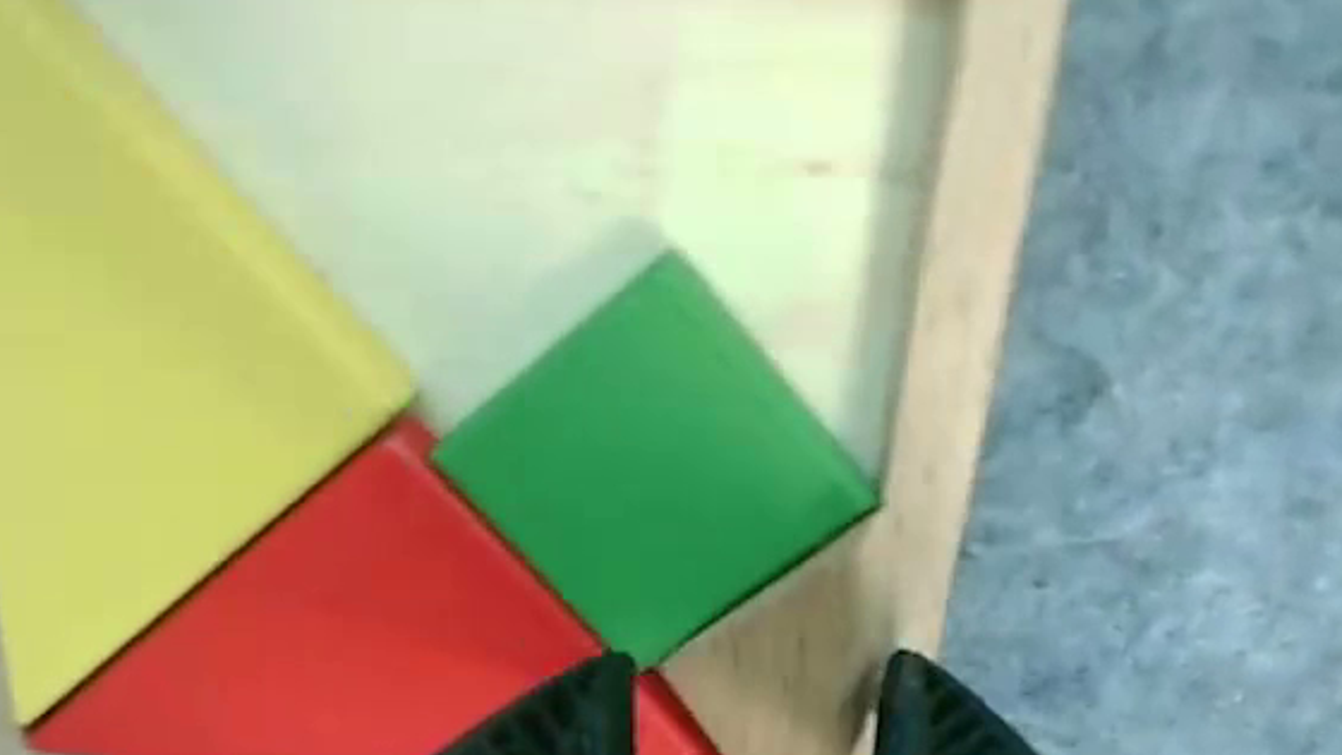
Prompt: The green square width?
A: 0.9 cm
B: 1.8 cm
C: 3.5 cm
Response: C

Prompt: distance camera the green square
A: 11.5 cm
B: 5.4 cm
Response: A

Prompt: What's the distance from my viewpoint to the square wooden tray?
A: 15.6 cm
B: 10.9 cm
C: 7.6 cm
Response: B

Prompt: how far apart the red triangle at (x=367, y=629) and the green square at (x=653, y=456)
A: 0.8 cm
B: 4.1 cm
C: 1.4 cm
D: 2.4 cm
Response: B

